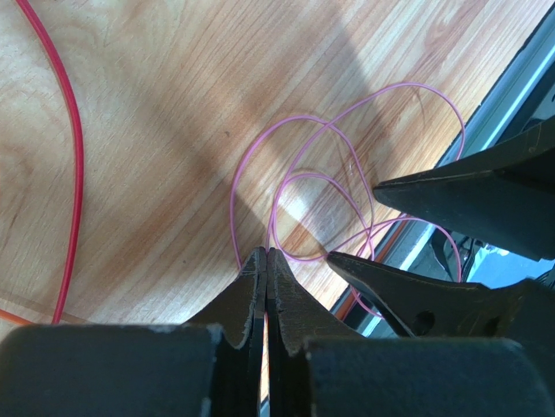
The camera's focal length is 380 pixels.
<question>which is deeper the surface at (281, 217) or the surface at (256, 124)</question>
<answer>The surface at (281, 217).</answer>
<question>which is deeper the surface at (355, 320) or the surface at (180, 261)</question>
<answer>The surface at (355, 320).</answer>
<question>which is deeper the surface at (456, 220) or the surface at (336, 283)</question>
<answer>The surface at (336, 283).</answer>
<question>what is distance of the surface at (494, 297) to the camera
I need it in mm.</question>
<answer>89mm.</answer>
